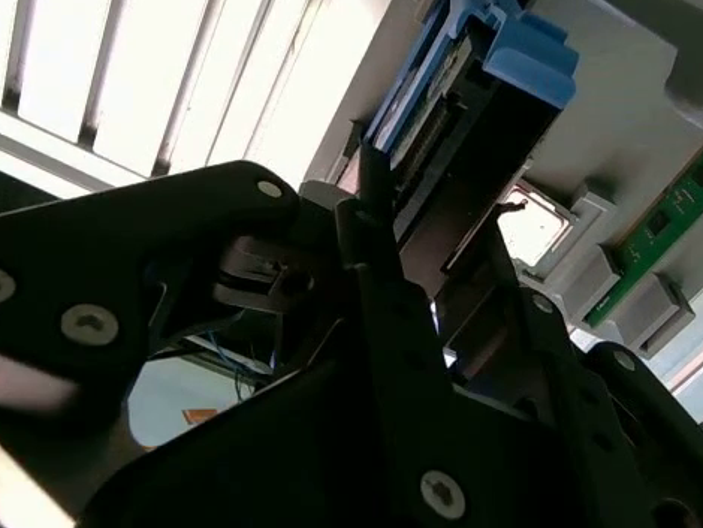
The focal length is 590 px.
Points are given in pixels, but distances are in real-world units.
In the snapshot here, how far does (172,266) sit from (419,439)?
46 mm

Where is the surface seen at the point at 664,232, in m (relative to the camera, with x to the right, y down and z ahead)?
(0.142, -0.014, 0.263)

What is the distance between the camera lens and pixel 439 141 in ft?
0.396

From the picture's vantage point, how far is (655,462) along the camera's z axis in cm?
10.4

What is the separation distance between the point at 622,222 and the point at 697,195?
38 mm

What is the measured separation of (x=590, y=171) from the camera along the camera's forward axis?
0.270 m

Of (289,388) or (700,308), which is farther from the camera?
(700,308)

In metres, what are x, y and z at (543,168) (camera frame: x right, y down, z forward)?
(0.090, -0.045, 0.273)

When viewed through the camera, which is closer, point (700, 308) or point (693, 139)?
point (693, 139)

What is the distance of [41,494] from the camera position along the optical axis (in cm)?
6.2

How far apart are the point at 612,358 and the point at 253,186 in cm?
7.9

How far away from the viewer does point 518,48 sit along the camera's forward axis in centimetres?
10.8

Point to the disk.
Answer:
(477, 59)

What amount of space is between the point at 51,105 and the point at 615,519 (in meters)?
0.308

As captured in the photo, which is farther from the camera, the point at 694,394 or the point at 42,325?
the point at 694,394

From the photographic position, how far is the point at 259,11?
0.257 metres

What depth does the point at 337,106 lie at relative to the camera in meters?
0.276

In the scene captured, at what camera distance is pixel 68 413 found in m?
0.066
